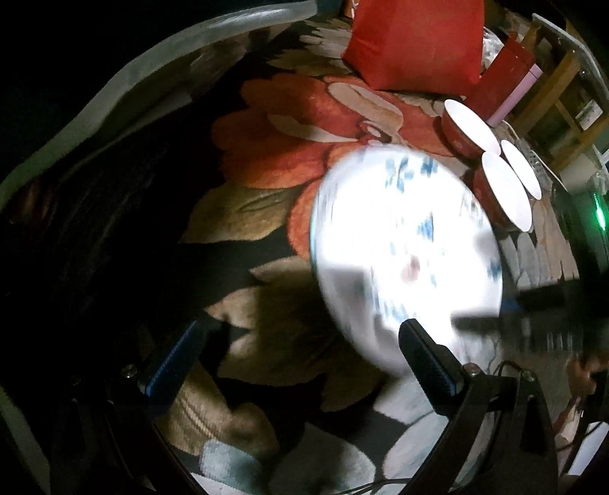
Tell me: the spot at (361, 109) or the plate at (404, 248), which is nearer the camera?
the plate at (404, 248)
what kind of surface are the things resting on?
a dark floral fabric
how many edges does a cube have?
A cube has 12 edges.
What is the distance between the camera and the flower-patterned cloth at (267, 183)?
approx. 8 in
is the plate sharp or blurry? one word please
blurry
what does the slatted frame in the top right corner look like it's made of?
wood
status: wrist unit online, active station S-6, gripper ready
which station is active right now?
The active station is S-6.
